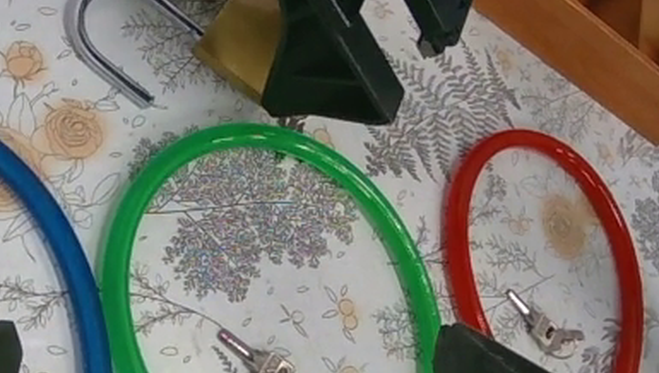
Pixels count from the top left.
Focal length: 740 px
> Between the spot at pixel (567, 305) and the spot at pixel (303, 341), which is further from where the shot was taken? Use a full sentence.
Seen from the camera, of the spot at pixel (303, 341) and the spot at pixel (567, 305) the further one is the spot at pixel (567, 305).
> Range to the spot at pixel (367, 266)? Use a full sentence.
The distance between the lens and the spot at pixel (367, 266) is 40.6 cm.
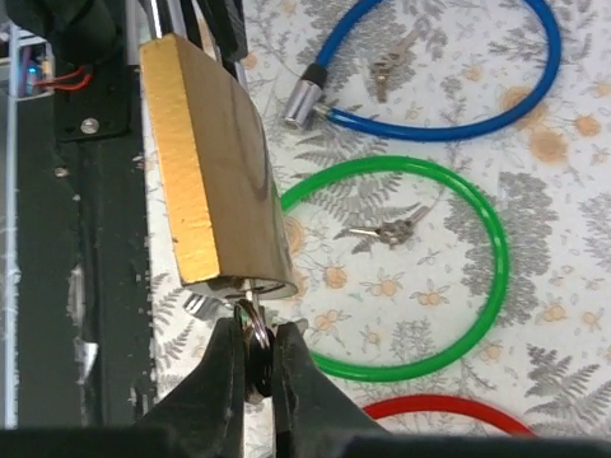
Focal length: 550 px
> Between the spot at pixel (444, 429) and the spot at pixel (407, 8), which is further from where the shot was taken? Use a full sentence.
Seen from the camera, of the spot at pixel (407, 8) and the spot at pixel (444, 429) the further one is the spot at pixel (407, 8).
> Range to the spot at pixel (163, 209)? Use a full sentence.
The distance between the lens and the spot at pixel (163, 209) is 47.9 cm.
